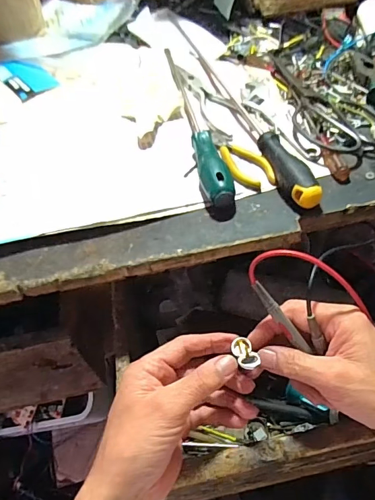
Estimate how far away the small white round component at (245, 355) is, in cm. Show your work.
Opposite edges: (235, 338), (254, 370)
True size: about 2.9 cm
Size in pixels = sqrt((254 - 235)^2 + (370 - 338)^2) = 37 px
Focal length: about 410 px
Depth = focal length * true size / size in pixels = 410 * 2.9 / 37 = 32.1 cm
